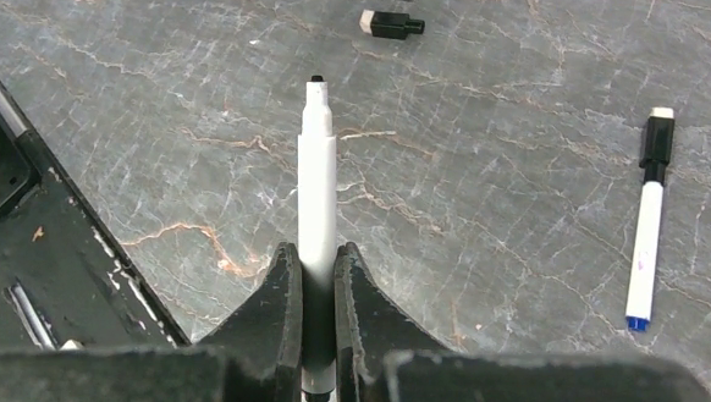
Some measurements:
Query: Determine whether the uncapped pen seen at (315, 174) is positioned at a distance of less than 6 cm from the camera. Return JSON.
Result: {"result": false}
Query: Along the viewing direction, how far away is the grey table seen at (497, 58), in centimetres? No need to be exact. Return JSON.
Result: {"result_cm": 32}
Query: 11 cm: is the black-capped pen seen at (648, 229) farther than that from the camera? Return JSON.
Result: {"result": true}
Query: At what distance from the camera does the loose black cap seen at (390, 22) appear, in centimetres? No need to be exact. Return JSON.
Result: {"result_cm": 33}
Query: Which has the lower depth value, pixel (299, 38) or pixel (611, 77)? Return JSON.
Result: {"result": "pixel (611, 77)"}
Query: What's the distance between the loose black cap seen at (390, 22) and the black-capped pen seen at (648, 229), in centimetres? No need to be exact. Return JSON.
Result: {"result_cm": 19}
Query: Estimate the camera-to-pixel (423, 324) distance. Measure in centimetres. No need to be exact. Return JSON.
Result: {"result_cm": 27}
